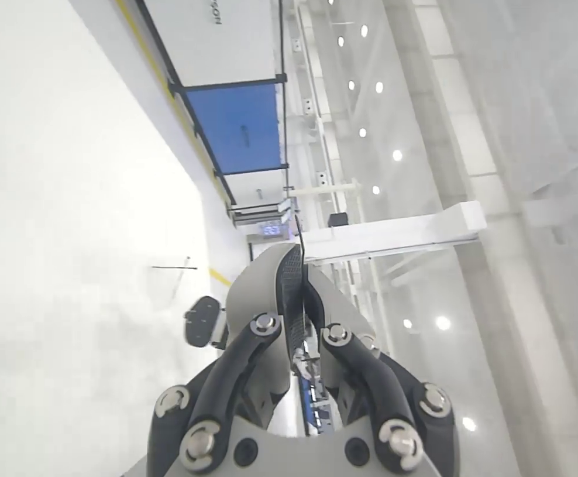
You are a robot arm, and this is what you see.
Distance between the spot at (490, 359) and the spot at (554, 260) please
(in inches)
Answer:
My estimate is 55.2 in.
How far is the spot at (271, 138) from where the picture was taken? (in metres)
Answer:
2.980 m.
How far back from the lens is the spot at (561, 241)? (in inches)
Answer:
It's roughly 101.0 in from the lens.
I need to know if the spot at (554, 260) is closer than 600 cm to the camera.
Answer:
yes
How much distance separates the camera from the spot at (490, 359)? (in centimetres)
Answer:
I'd say 307.0 cm.
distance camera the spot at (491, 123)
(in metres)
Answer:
Looks like 3.178 m.
